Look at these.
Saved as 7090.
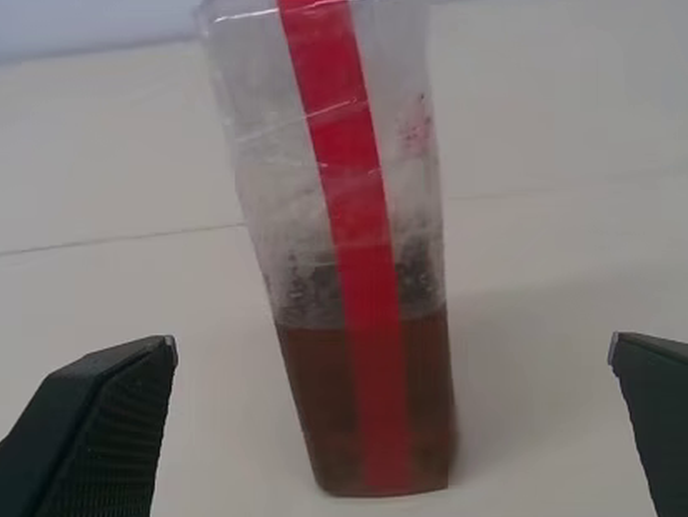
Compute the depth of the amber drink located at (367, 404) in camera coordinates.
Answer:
Around 163 millimetres.
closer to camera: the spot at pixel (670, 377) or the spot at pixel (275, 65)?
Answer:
The spot at pixel (670, 377).
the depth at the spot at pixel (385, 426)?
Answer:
Around 166 millimetres.
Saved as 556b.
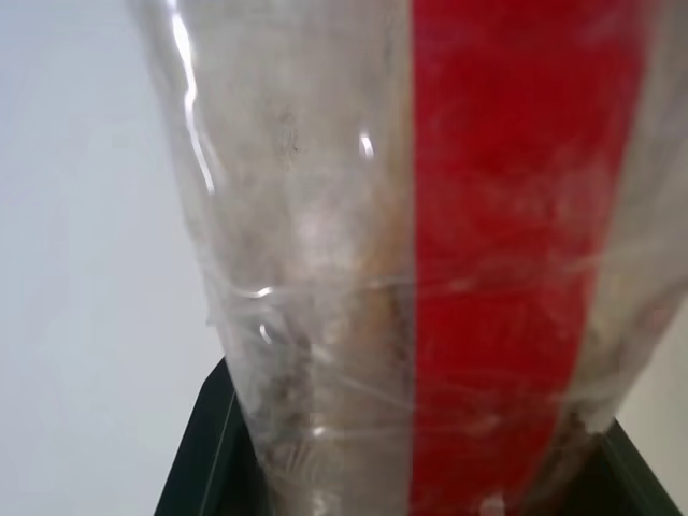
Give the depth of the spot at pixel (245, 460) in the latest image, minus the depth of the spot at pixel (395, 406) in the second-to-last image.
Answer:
-97 millimetres.
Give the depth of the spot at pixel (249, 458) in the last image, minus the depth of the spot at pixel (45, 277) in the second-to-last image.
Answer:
-245 millimetres.
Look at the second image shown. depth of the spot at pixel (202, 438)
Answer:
Around 63 millimetres.
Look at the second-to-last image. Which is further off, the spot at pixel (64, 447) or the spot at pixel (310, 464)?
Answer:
The spot at pixel (310, 464).
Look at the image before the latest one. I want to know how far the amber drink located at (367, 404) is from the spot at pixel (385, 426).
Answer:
Around 9 millimetres.
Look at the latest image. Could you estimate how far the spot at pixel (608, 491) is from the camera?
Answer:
Around 64 millimetres.
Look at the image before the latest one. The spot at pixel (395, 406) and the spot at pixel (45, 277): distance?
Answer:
Around 218 millimetres.
